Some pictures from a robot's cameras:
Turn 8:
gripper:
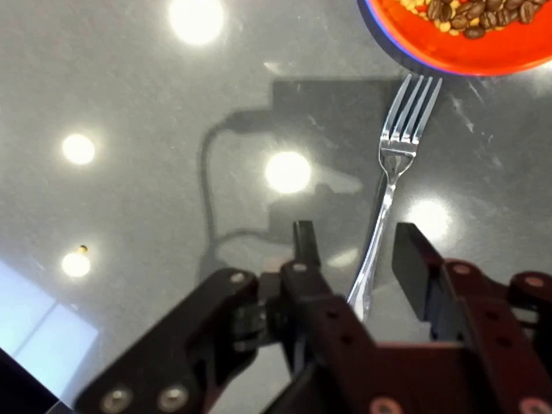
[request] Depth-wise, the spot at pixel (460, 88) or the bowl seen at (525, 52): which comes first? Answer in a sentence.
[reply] Of the spot at pixel (460, 88) and the bowl seen at (525, 52), nearest the camera position is the bowl seen at (525, 52).
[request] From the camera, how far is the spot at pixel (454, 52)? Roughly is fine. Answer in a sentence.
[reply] The spot at pixel (454, 52) lies at roughly 23 cm from the camera.
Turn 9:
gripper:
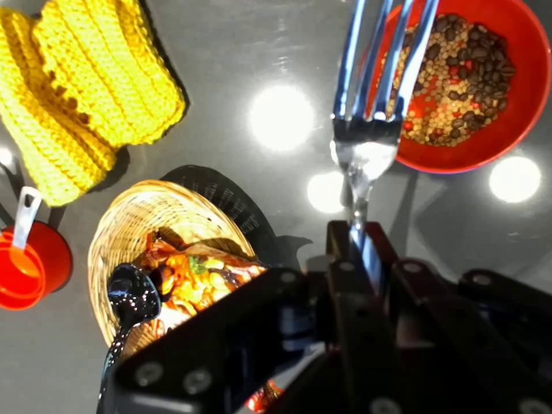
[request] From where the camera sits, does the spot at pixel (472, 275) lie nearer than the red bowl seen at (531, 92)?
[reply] yes
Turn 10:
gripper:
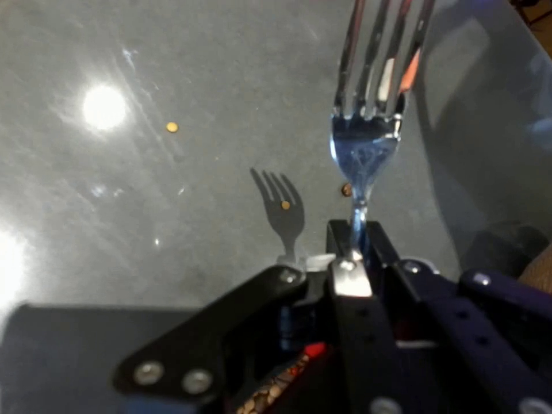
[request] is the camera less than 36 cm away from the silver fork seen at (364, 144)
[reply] yes
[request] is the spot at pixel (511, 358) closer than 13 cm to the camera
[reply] yes
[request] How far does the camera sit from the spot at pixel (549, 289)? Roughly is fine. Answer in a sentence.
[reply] The estimated depth of the spot at pixel (549, 289) from the camera is 27 cm.
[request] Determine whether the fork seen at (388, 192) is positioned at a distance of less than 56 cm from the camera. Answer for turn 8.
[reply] yes
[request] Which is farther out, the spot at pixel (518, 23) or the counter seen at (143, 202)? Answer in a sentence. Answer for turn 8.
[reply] Measured from the camera, the farther of the spot at pixel (518, 23) and the counter seen at (143, 202) is the counter seen at (143, 202).
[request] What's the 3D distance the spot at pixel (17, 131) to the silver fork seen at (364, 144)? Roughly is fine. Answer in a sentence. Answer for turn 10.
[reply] Going straight from the spot at pixel (17, 131) to the silver fork seen at (364, 144) covers 16 cm.
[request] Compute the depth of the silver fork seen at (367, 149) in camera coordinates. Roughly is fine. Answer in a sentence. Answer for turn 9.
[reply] Along the camera's viewing axis, the silver fork seen at (367, 149) is 16 cm out.
